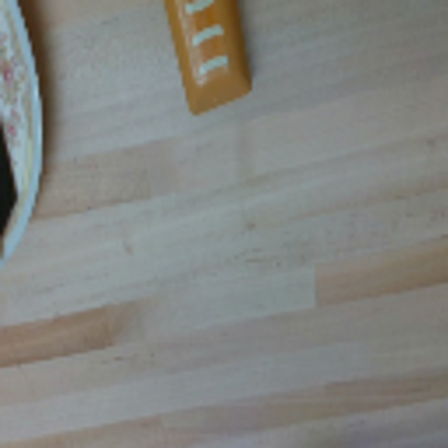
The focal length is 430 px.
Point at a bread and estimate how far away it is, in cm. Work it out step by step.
Location: (208, 54)
Endpoints: (181, 57), (242, 43)
Span in pixels = √((242 − 181)² + (57 − 43)²) = 63 px
Physical span ≈ 4.3 cm
Distance = focal length × physical span / span in pixels = 430 × 4.3 / 63 = 29.3 cm
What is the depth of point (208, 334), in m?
0.408
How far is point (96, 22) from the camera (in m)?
0.315
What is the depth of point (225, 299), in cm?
39.5
